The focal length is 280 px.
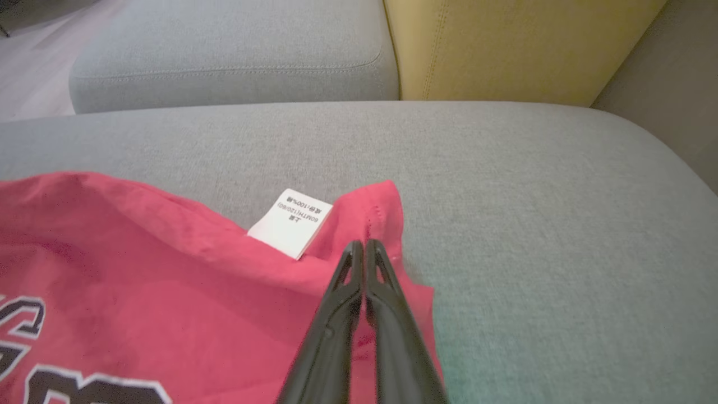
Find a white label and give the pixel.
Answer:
[290, 223]

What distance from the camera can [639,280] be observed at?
0.202 meters

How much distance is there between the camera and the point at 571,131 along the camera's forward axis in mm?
303

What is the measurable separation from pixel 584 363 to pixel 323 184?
22.4 centimetres

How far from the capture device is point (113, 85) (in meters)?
0.434

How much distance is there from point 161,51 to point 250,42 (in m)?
0.147

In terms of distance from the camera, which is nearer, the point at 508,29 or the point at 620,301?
the point at 620,301

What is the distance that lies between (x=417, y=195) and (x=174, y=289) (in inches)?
7.57

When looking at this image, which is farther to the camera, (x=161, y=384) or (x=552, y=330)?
(x=552, y=330)

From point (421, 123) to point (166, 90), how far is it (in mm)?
413

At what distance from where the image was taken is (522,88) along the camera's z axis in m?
0.416

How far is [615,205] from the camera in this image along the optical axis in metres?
0.243

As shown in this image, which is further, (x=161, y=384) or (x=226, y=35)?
(x=226, y=35)

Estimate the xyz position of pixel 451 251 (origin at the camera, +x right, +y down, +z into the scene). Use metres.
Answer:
(0.071, 0.039, 0.214)

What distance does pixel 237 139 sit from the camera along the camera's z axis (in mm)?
284

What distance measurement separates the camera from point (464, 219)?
233 millimetres

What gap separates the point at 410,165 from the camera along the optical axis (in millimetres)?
270

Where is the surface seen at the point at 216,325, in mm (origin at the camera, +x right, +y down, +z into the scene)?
(-83, 72, 159)
